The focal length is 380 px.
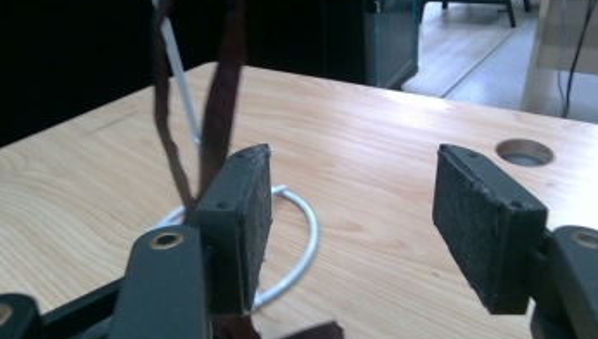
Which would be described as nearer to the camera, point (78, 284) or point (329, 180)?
point (78, 284)

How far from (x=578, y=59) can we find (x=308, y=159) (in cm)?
125.0

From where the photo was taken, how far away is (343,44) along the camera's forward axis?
146.8cm

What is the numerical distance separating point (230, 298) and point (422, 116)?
38.7cm

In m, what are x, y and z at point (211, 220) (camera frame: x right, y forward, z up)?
(-0.016, 0.073, -0.010)

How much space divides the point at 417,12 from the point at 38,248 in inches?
81.31

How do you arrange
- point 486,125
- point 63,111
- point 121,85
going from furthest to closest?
point 121,85 → point 63,111 → point 486,125

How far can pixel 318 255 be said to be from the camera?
0.890 feet

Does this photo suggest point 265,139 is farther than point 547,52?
No

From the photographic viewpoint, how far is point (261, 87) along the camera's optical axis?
0.560 m

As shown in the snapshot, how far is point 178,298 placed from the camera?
0.188 feet

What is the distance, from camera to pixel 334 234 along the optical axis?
0.286 m

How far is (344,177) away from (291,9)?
122.3 cm

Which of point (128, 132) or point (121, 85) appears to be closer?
point (128, 132)

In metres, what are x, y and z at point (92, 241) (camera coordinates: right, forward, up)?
(-0.168, 0.319, -0.059)

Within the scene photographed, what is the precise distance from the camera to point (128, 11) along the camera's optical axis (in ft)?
3.116

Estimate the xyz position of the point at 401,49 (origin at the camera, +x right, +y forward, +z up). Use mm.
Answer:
(529, 1871, 616)

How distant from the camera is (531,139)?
1.161ft

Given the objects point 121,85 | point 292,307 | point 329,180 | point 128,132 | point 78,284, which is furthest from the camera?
point 121,85

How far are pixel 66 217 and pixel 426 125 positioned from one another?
364 mm

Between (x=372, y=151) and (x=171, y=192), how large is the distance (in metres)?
0.197

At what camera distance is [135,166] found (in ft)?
1.355

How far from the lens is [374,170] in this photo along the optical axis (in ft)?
1.133
